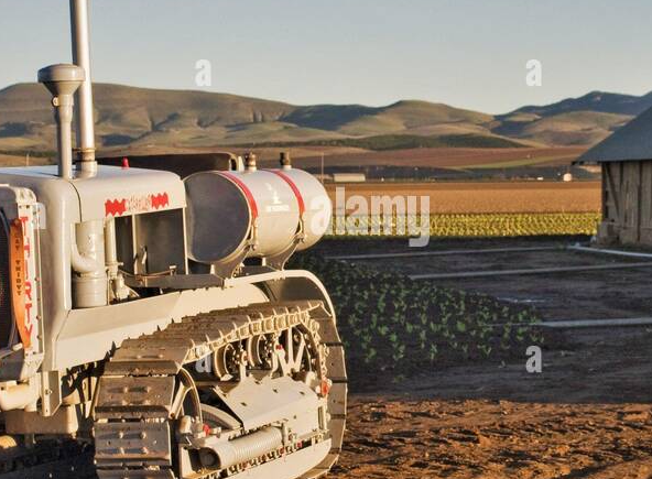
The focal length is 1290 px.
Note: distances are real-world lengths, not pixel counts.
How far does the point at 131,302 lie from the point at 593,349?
33.7 ft

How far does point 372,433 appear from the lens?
1258cm

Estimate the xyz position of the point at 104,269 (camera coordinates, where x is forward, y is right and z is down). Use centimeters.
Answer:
(898, -153, 21)

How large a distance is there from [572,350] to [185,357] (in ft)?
33.7

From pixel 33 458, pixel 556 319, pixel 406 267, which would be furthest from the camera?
pixel 406 267

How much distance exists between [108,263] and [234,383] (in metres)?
1.60

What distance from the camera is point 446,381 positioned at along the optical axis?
15.9 metres

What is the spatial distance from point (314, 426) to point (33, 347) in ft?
9.39

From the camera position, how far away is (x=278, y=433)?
9.80 m

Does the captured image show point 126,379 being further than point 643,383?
No

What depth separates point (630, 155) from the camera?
39.8 metres

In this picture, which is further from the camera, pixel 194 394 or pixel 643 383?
pixel 643 383

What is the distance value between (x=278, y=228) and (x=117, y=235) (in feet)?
5.17

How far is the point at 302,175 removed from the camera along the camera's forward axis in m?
11.4

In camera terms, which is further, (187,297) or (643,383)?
(643,383)

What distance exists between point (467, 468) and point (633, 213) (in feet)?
102

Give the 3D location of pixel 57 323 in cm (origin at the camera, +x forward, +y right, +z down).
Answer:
(848, -175, 55)

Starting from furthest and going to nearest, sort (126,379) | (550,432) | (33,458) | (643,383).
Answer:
(643,383) → (550,432) → (33,458) → (126,379)

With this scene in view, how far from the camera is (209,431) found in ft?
30.1

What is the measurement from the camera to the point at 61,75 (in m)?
8.72

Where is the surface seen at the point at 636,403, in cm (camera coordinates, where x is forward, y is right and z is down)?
(1369, 332, 176)

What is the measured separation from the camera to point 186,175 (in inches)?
411

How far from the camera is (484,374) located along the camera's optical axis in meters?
16.3
